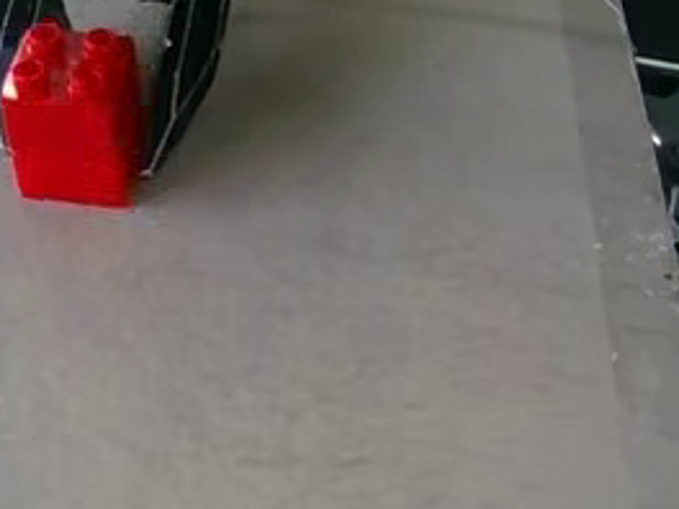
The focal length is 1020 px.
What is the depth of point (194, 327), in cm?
26.3
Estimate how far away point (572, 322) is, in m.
0.265
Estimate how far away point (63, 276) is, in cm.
27.4
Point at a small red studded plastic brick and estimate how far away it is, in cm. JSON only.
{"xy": [70, 83], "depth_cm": 26.4}
